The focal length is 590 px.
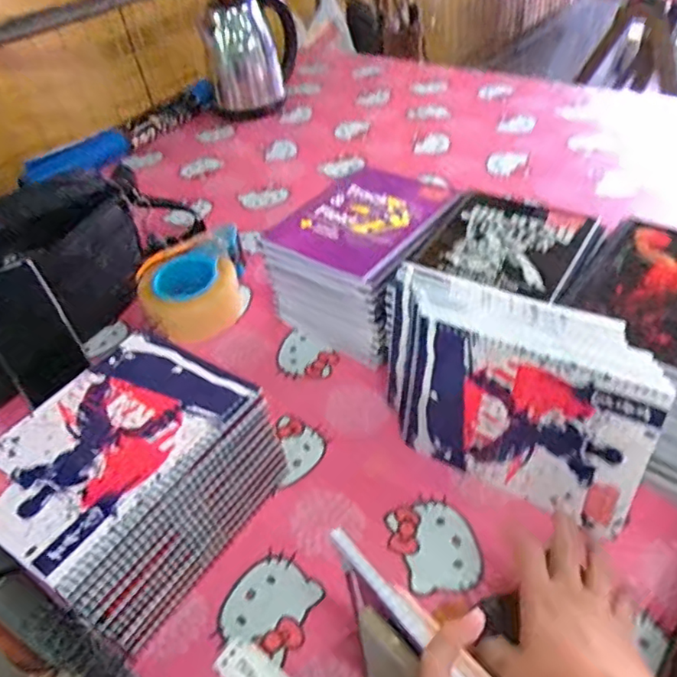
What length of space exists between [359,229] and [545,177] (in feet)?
1.376

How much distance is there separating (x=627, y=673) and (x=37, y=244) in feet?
2.153

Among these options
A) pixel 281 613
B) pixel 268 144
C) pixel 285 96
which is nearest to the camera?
pixel 281 613

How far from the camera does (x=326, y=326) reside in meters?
0.683

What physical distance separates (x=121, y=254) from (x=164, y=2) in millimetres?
826

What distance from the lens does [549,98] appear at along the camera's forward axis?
1145 millimetres

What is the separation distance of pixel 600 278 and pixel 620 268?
25 millimetres

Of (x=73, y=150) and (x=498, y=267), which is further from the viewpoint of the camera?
(x=73, y=150)

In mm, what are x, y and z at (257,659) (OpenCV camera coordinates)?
(-61, 243, 445)

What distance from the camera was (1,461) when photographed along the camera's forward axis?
1.474 feet

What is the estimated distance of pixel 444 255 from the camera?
0.607 metres

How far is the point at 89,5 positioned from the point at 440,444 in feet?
3.648

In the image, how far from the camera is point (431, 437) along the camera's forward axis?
55.7cm

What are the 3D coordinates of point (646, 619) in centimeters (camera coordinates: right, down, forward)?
(23.0, 21.0, 43.9)

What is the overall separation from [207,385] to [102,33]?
1004 millimetres

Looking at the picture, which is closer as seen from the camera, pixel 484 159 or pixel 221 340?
pixel 221 340

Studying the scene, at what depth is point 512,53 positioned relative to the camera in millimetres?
2597

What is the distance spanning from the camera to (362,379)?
648 millimetres

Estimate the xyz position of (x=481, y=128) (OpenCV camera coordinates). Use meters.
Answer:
(0.263, -0.385, 1.081)

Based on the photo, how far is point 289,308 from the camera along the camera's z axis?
2.304ft

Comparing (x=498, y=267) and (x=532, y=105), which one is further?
(x=532, y=105)

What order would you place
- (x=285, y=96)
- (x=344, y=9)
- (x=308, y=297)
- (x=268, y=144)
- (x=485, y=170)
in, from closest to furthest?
(x=308, y=297), (x=485, y=170), (x=268, y=144), (x=285, y=96), (x=344, y=9)

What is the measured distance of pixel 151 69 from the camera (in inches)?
51.83
